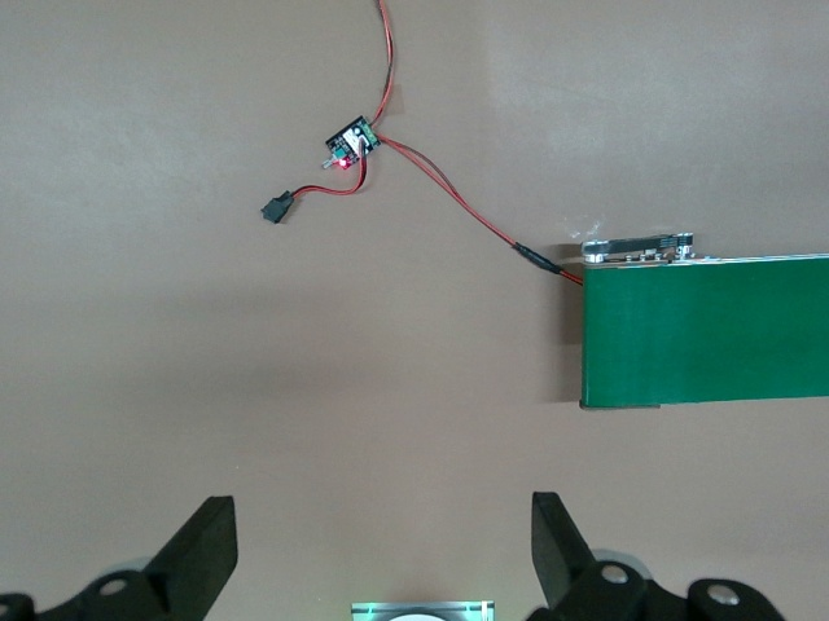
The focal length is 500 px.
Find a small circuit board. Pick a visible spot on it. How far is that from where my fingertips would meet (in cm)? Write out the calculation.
Where the fingertips would meet: at (387, 505), depth ≈ 16.4 cm
Small circuit board: at (355, 139), depth ≈ 52.9 cm
Ahead = object depth - fingertip depth = 52.9 - 16.4 = 36.5 cm
Right of the fingertips ≈ -5.6 cm
Down from the fingertips ≈ -25.0 cm
Distance = √(ahead² + right² + down²) = √(36.5² + (-5.6)² + (-25.0)²) = 44.6 cm
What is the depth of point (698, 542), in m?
0.649
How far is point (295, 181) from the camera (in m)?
0.552
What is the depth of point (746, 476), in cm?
62.4
